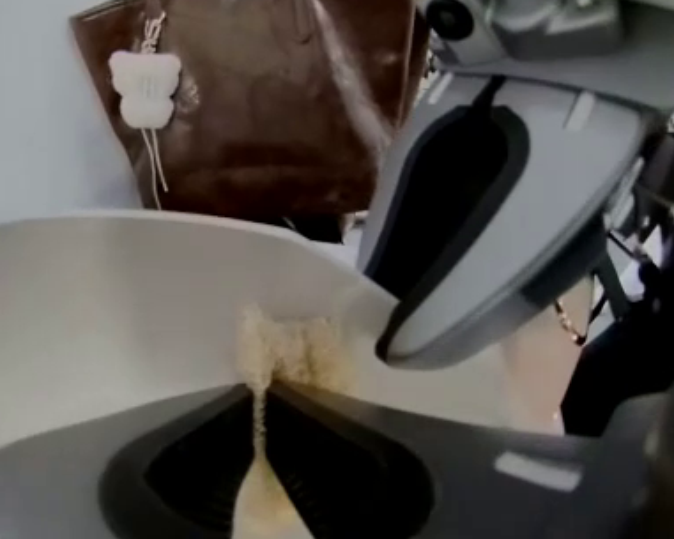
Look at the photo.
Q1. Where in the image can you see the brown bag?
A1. (264,75)

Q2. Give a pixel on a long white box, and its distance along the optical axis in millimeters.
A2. This image doesn't seem to have a long white box in it.

